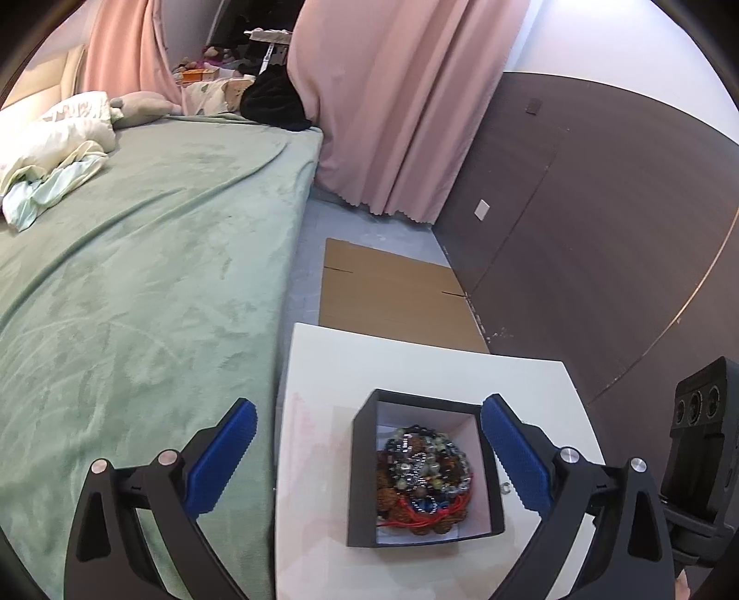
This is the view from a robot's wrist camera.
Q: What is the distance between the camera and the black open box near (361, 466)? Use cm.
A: Approx. 18.3 cm.
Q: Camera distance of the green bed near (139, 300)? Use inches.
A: Approx. 9.6 in.
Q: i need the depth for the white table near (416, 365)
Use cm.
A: Approx. 31.8 cm.
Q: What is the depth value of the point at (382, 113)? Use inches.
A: Approx. 46.3 in.
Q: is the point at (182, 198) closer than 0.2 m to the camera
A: No.
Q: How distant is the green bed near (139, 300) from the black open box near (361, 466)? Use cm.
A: Approx. 29.2 cm.
